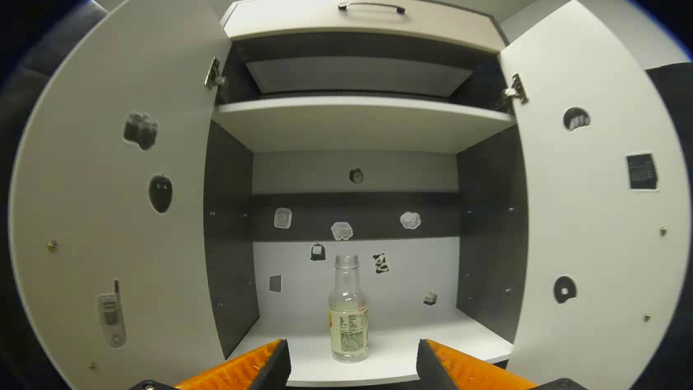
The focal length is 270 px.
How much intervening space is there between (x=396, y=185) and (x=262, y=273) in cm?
37.5

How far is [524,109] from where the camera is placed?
31.8 cm

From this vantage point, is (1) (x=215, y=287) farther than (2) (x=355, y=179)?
No

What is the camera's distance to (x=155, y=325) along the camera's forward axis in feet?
0.55

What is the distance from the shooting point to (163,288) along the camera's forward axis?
0.654 ft

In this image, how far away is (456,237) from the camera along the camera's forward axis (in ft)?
1.86

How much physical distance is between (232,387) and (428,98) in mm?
697

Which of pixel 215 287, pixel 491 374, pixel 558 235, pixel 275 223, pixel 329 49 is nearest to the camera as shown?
pixel 491 374

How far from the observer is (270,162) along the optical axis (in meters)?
0.58

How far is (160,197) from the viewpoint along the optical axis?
21.7cm

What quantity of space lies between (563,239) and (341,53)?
491 millimetres

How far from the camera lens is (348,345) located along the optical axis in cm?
33.4

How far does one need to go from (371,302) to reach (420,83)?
1.916 ft

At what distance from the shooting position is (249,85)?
49.7 centimetres

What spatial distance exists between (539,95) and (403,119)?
224 mm

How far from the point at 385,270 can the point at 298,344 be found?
0.858 feet

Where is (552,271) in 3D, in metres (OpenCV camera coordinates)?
(0.269, 0.102, 0.252)

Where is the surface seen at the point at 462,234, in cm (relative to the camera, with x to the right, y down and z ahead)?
(26.7, 9.7, 56.2)

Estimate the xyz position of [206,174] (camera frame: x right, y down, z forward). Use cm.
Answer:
(-19.9, -3.8, 34.1)

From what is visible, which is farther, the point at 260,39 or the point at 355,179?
the point at 355,179

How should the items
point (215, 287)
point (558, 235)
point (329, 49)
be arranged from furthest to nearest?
point (329, 49) > point (215, 287) > point (558, 235)

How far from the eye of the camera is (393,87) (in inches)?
22.90

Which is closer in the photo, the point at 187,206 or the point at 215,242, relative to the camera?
the point at 187,206
